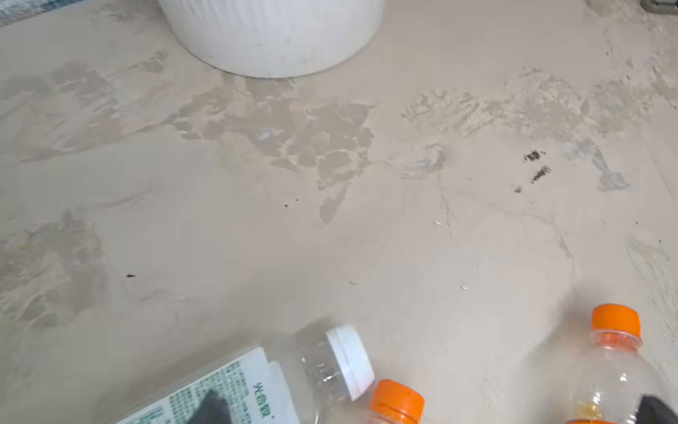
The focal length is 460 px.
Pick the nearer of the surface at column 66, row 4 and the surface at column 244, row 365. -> the surface at column 244, row 365
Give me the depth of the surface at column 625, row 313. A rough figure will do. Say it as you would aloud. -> eleven inches
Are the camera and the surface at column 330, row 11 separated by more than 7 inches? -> yes
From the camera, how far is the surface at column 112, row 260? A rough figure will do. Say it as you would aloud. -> fourteen inches
